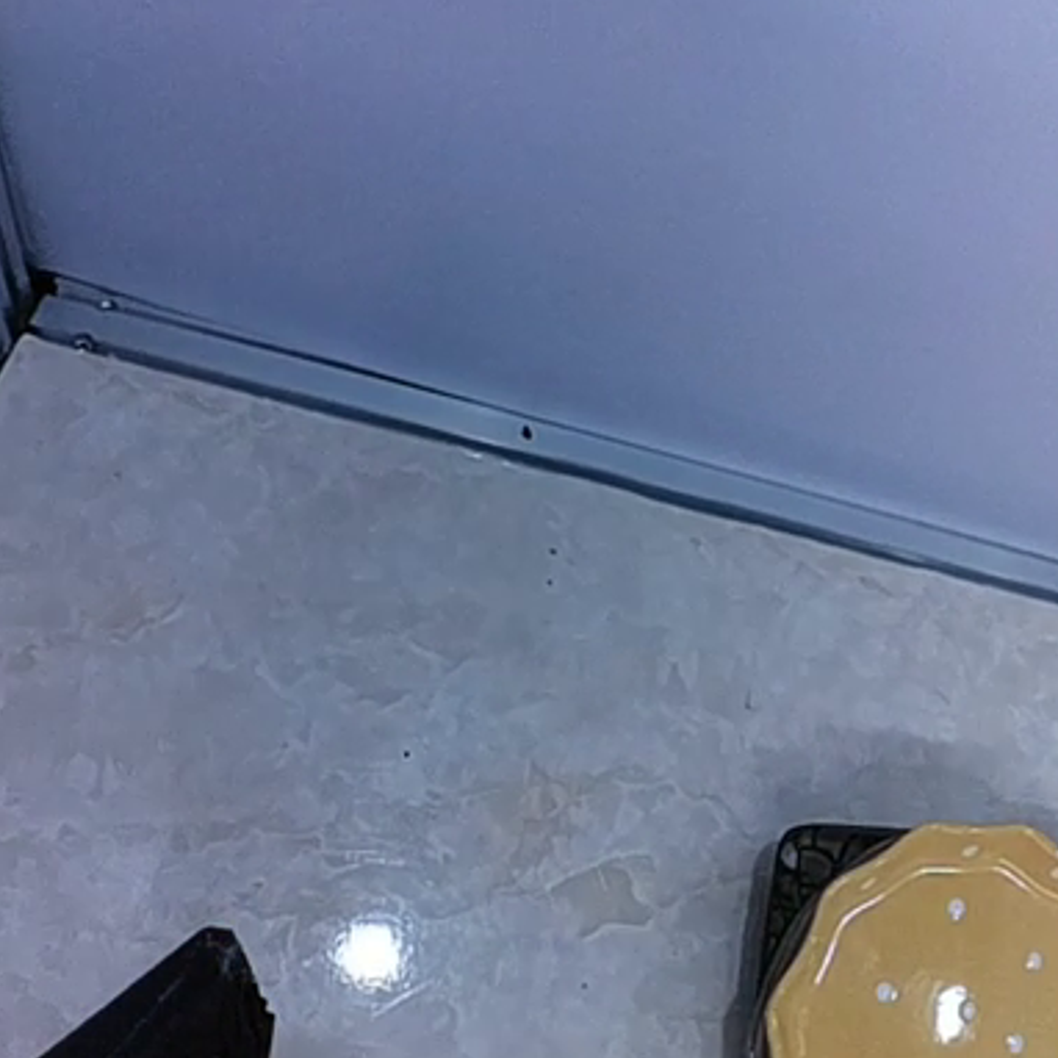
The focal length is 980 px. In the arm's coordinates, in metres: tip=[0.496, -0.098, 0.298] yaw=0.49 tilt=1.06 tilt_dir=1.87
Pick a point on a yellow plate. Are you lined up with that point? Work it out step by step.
Yellow plate: pixel (929, 1003)
Going straight down, the gripper lands at: (430, 1032)
Gap right in the picture ≈ 0.191 m
Gap up in the picture ≈ 0.007 m
Picture right, in the arm's axes = (cos(yaw), sin(yaw)) = (cos(0.49), sin(0.49)) = (0.882, 0.471)
Picture up, in the arm's axes = (-sin(yaw), cos(yaw)) = (-0.471, 0.882)
Move = gap right × picture right + gap up × picture up = 0.191 × (0.882, 0.471) + 0.007 × (-0.471, 0.882) = (0.165, 0.096) m
Target = tip + move = (0.496, -0.098) + (0.165, 0.096) = (0.661, -0.002) m
Length of the move = √(0.165² + 0.096²) = 0.191 m
Lined up (within 0.02 m)? 0.191 ≥ 0.02, so no
